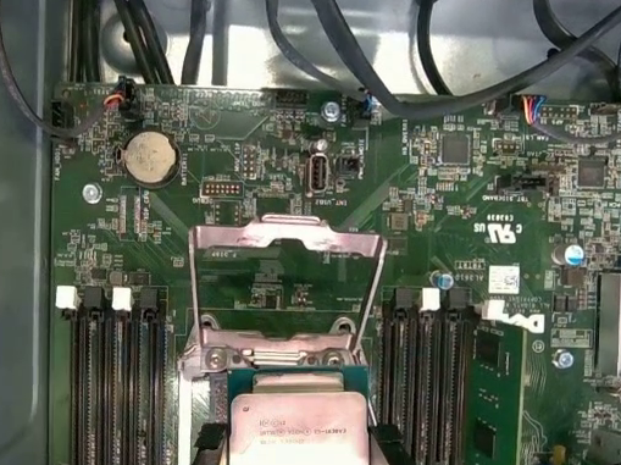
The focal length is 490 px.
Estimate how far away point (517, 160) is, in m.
0.199
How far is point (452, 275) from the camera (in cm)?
19.8
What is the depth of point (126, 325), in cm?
18.9
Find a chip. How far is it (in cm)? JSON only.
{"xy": [455, 144], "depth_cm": 19.7}
